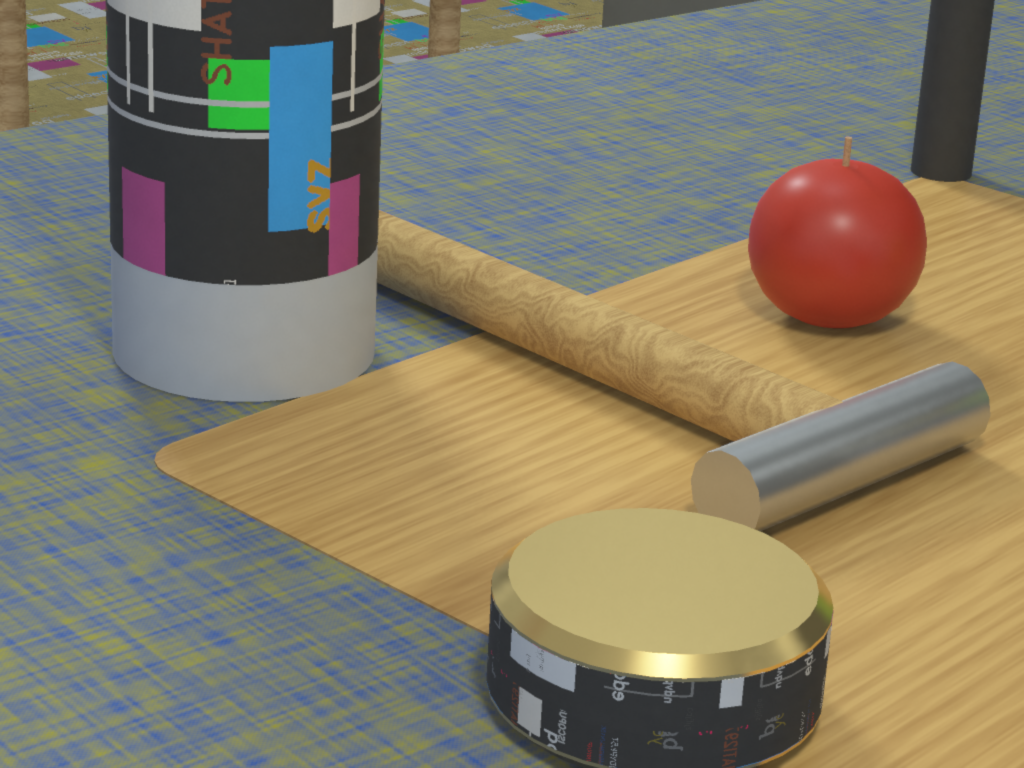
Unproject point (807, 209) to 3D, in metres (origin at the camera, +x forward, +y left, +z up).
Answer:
(0.812, -0.102, 0.060)

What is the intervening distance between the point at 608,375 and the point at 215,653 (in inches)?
8.05

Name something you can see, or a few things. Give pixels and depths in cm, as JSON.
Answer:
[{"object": "hammer", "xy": [700, 384], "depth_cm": 73.9}]

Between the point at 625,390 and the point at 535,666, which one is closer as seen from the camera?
the point at 535,666

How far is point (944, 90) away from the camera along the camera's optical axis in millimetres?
990

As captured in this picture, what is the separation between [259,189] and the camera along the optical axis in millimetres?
729

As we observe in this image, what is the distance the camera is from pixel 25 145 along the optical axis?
0.992 metres

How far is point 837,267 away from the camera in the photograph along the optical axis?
2.652ft

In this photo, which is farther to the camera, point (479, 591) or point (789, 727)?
point (479, 591)

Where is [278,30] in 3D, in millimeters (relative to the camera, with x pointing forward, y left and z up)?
(711, 70, 107)

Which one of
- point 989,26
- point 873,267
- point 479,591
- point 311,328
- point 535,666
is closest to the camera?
point 535,666

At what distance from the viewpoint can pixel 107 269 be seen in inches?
33.94

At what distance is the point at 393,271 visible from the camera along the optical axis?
83.5 cm

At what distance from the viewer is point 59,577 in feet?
2.112

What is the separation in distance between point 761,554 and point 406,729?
0.100 metres

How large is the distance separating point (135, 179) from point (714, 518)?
0.234m

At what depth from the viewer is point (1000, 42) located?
4.040 feet

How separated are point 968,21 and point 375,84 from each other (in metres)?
0.331
